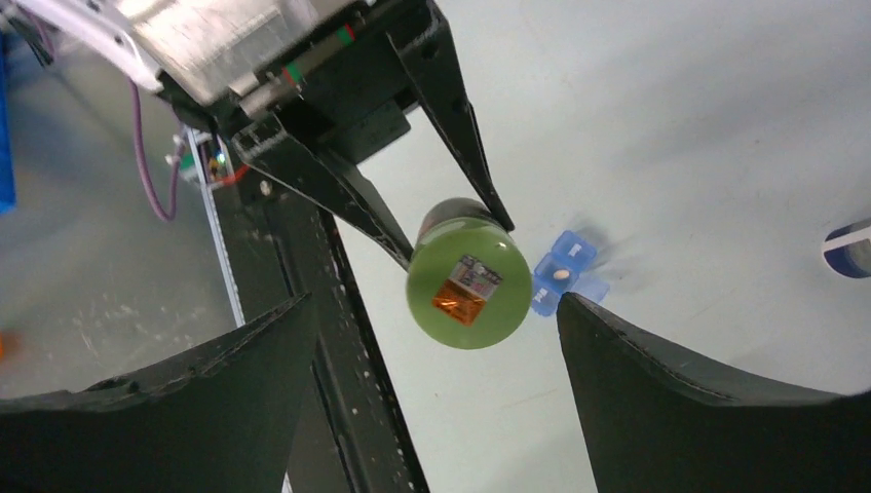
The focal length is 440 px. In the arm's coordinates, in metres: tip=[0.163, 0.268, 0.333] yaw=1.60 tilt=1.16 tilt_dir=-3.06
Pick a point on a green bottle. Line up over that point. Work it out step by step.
Green bottle: pixel (469, 277)
Going straight down, the gripper lands at: (445, 308)
Gap right in the picture ≈ 0.010 m
Gap up in the picture ≈ 0.011 m
Picture right, in the arm's axes = (cos(yaw), sin(yaw)) = (cos(1.60), sin(1.60)) = (-0.029, 1.000)
Picture up, in the arm's axes = (-sin(yaw), cos(yaw)) = (-1.000, -0.029)
Move = gap right × picture right + gap up × picture up = 0.010 × (-0.029, 1.000) + 0.011 × (-1.000, -0.029) = (-0.011, 0.010) m
New position = tip + move = (0.163, 0.268) + (-0.011, 0.010) = (0.152, 0.278) m
Length of the move = √((-0.011)² + 0.010²) = 0.015 m
Lined up before moving (within 0.02 m)? 0.015 < 0.02, so yes
